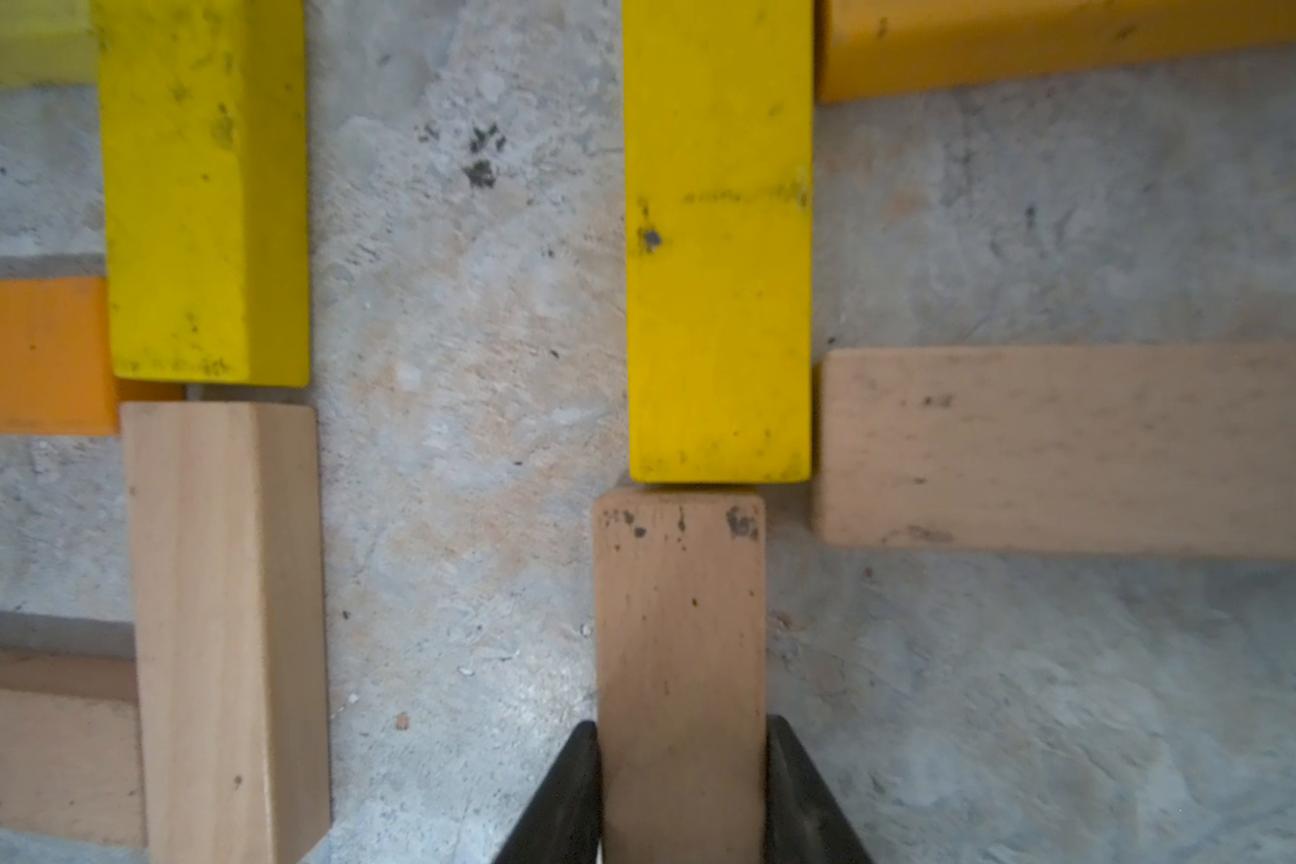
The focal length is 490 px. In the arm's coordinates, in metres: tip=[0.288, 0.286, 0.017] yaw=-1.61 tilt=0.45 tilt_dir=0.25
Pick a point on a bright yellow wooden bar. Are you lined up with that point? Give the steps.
Bright yellow wooden bar: at (720, 241)
Where the gripper would land: (678, 740)
Offset right in the image: about 0.008 m
Offset up in the image: about 0.083 m
Image right, in the arm's axes = (cos(yaw), sin(yaw)) = (cos(-1.61), sin(-1.61)) = (-0.039, -0.999)
Image up, in the arm's axes = (-sin(yaw), cos(yaw)) = (0.999, -0.039)
Move = offset right * image right + offset up * image up = 0.008 * (-0.039, -0.999) + 0.083 * (0.999, -0.039) = (0.083, -0.011) m
Goal = tip + move = (0.288, 0.286) + (0.083, -0.011) = (0.371, 0.275) m
Distance to move = sqrt(0.083^2 + (-0.011)^2) = 0.084 m
Lined up (within 0.02 m)? 0.084 >= 0.02, so no
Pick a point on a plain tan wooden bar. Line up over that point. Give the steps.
Plain tan wooden bar: at (679, 640)
Where the gripper would land: (678, 740)
Offset right in the image: about 0.002 m
Offset up in the image: about 0.023 m
Image right, in the arm's axes = (cos(yaw), sin(yaw)) = (cos(-1.61), sin(-1.61)) = (-0.039, -0.999)
Image up, in the arm's axes = (-sin(yaw), cos(yaw)) = (0.999, -0.039)
Move = offset right * image right + offset up * image up = 0.002 * (-0.039, -0.999) + 0.023 * (0.999, -0.039) = (0.023, -0.003) m
Goal = tip + move = (0.288, 0.286) + (0.023, -0.003) = (0.311, 0.283) m
Distance to move = sqrt(0.023^2 + (-0.003)^2) = 0.023 m
Lined up already (within 0.02 m)? 0.023 >= 0.02, so no
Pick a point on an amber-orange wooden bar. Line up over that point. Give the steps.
Amber-orange wooden bar: at (1094, 45)
Where the gripper would land: (678, 740)
Offset right in the image: about 0.067 m
Offset up in the image: about 0.113 m
Image right, in the arm's axes = (cos(yaw), sin(yaw)) = (cos(-1.61), sin(-1.61)) = (-0.039, -0.999)
Image up, in the arm's axes = (-sin(yaw), cos(yaw)) = (0.999, -0.039)
Move = offset right * image right + offset up * image up = 0.067 * (-0.039, -0.999) + 0.113 * (0.999, -0.039) = (0.110, -0.071) m
Goal = tip + move = (0.288, 0.286) + (0.110, -0.071) = (0.398, 0.215) m
Distance to move = sqrt(0.110^2 + (-0.071)^2) = 0.131 m
Lined up already (within 0.02 m)? 0.131 >= 0.02, so no
